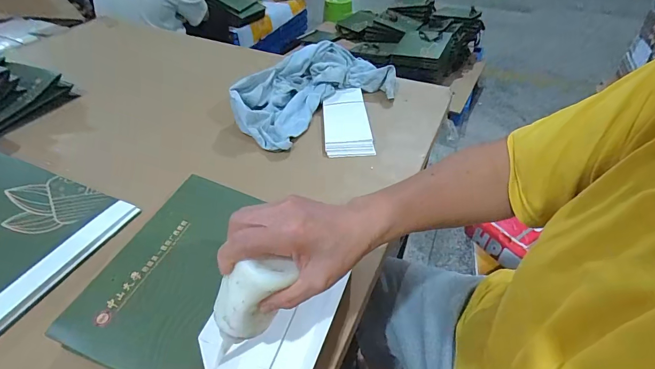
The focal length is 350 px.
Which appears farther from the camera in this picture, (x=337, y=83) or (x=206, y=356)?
(x=337, y=83)

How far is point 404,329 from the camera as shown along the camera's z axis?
1.772 feet

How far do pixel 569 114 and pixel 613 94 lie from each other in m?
0.037

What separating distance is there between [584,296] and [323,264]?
0.560 ft

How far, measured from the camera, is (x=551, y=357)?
20.5 cm

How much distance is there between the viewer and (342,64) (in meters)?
0.807

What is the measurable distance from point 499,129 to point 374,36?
90.5 centimetres

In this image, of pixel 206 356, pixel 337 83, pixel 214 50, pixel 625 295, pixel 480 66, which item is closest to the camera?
pixel 625 295

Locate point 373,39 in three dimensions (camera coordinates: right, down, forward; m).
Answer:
(0.272, -0.855, 2.090)

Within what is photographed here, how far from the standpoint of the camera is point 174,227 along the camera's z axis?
0.481 meters

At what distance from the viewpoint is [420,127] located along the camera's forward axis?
75.1 centimetres

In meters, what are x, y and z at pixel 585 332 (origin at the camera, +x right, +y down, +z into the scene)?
(0.140, 0.080, 0.192)

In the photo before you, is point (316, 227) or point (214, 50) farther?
point (214, 50)

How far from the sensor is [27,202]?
53.7 centimetres

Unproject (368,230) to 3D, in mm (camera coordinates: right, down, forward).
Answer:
(35, 39, 303)

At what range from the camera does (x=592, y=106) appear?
0.276m

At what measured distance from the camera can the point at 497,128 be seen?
2016mm

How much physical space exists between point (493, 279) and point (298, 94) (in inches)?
20.72

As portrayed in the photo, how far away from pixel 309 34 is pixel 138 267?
235.7 centimetres

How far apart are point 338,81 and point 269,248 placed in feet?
1.942

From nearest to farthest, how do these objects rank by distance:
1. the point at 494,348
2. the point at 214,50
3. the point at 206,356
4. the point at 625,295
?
the point at 625,295 → the point at 494,348 → the point at 206,356 → the point at 214,50

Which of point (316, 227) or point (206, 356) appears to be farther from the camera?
point (206, 356)

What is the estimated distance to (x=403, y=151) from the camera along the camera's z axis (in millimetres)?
684
